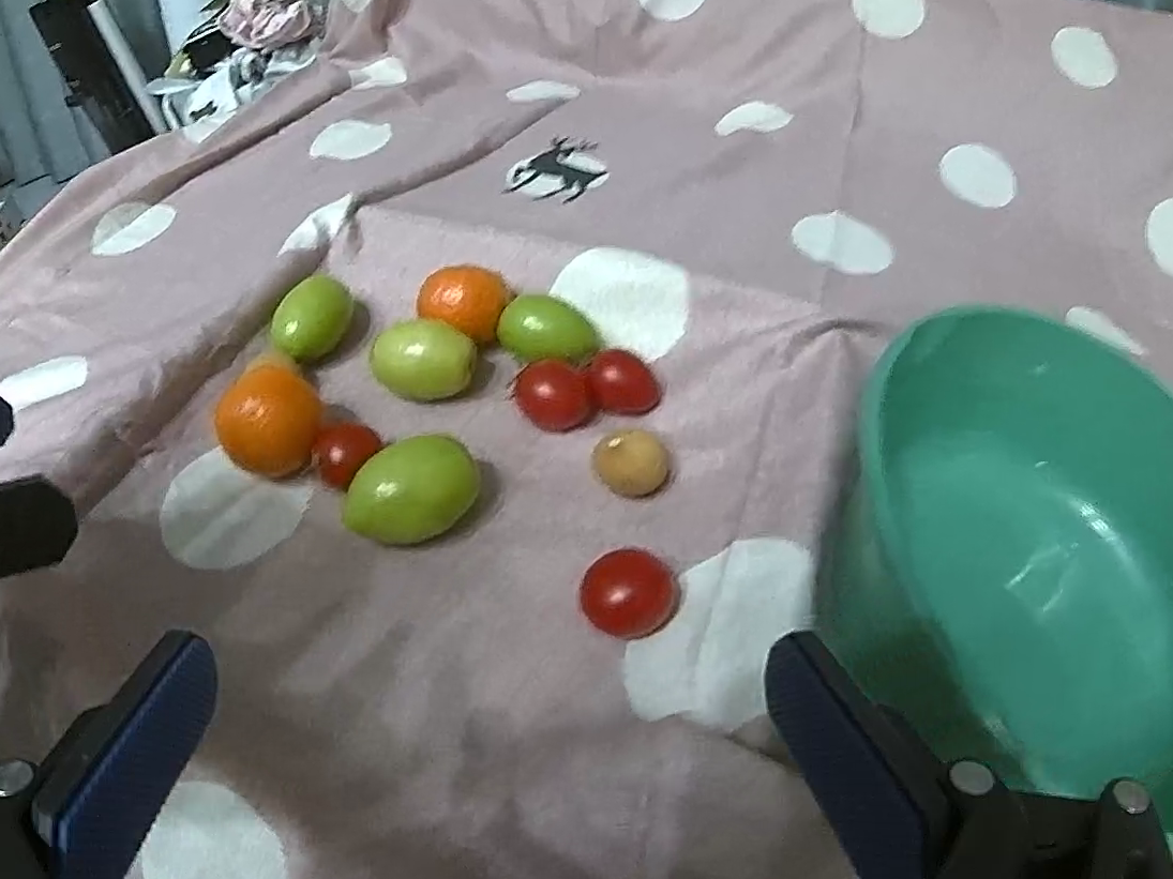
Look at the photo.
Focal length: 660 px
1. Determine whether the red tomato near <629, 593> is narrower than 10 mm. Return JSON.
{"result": false}
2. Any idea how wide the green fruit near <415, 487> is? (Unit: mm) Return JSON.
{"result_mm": 36}
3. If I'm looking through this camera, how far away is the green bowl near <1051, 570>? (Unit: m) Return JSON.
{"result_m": 0.203}
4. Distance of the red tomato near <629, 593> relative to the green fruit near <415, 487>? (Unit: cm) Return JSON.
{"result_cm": 8.0}
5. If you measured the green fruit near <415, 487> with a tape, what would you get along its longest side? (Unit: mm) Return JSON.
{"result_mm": 51}
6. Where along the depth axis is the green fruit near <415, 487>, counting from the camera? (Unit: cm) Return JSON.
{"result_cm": 22.4}
